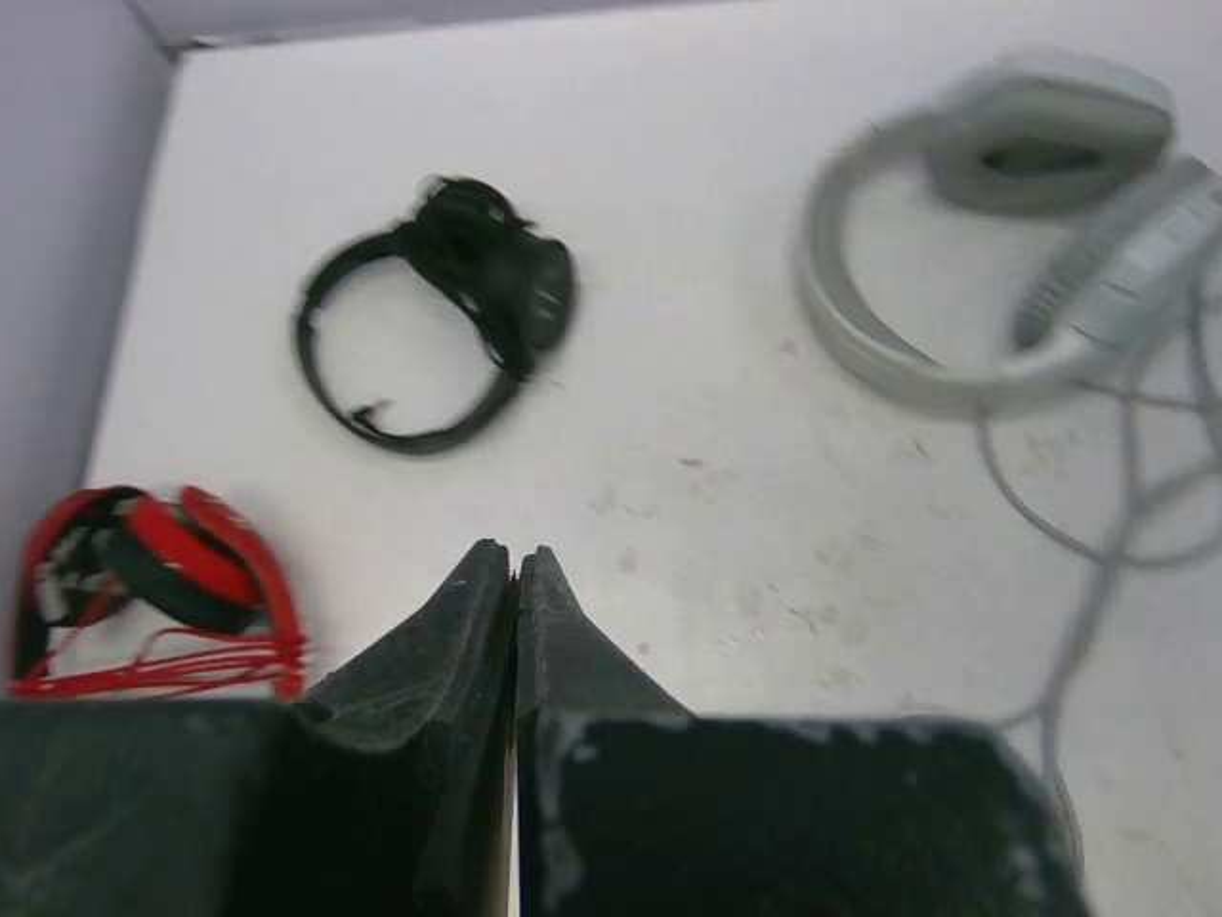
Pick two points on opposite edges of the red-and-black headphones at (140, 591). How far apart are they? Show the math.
Real size ≈ 15.0 cm
Edge pixels: (18, 591), (291, 593)
Size in the image = sqrt((291 - 18)^2 + (593 - 591)^2) = 273 px
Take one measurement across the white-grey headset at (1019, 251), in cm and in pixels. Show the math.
Real size ≈ 18.4 cm
Edge pixels: (936, 99), (1089, 377)
Size in the image = sqrt((1089 - 936)^2 + (377 - 99)^2) = 317 px
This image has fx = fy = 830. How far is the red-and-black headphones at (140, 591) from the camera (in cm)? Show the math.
Distance = focal length * real size / size in the image = 830 * 15.0 / 273 = 45.6 cm
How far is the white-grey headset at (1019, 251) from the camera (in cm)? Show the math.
Distance = focal length * real size / size in the image = 830 * 18.4 / 317 = 48.2 cm
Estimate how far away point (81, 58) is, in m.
0.582
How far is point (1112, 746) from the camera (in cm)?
40.0
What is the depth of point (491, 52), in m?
0.609
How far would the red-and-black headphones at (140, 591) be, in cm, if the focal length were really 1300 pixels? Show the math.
Distance = focal length * real size / size in the image = 1300 * 15.0 / 273 = 71.4 cm
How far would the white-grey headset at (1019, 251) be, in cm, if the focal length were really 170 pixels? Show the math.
Distance = focal length * real size / size in the image = 170 * 18.4 / 317 = 9.9 cm
